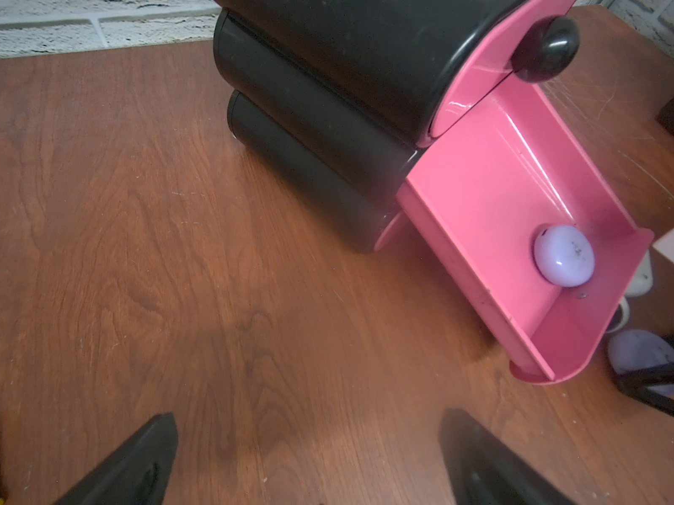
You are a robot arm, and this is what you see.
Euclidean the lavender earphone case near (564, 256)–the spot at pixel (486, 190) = 0.075 meters
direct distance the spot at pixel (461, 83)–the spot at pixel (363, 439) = 0.218 meters
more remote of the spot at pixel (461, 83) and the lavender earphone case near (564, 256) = the lavender earphone case near (564, 256)
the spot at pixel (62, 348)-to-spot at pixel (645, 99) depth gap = 0.260 meters
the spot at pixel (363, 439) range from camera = 0.210 meters
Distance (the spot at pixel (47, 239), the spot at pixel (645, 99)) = 0.771 meters
